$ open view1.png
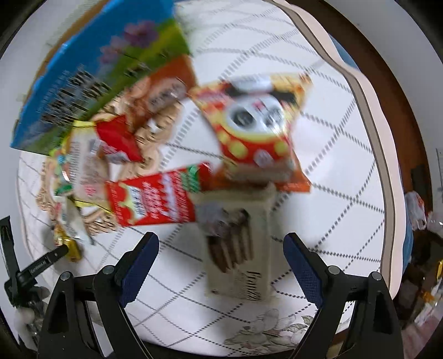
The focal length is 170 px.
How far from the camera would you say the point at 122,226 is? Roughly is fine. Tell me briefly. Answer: Roughly 0.19 meters.
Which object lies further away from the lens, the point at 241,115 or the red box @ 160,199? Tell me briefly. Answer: Looks like the red box @ 160,199.
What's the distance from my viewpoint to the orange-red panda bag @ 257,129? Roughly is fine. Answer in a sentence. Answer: Its depth is about 0.10 meters.
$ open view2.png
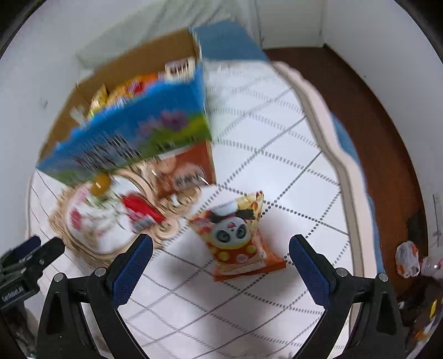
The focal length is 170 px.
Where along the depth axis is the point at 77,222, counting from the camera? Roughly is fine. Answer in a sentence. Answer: The point at 77,222 sits about 0.25 meters away.
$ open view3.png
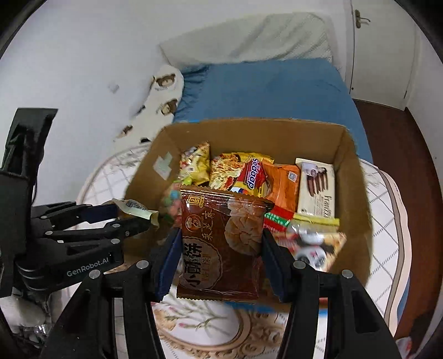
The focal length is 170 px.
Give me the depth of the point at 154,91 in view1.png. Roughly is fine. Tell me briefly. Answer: Approximately 0.17 meters.
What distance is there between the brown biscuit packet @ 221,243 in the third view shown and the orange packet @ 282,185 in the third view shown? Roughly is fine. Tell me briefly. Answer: Around 0.20 meters.
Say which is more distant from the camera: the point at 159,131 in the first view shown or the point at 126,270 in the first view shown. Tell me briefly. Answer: Probably the point at 159,131 in the first view shown.
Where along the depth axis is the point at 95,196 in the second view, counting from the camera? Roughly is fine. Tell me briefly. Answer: Somewhere near 0.25 meters.
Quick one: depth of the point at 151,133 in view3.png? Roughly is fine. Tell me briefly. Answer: Around 1.11 meters.
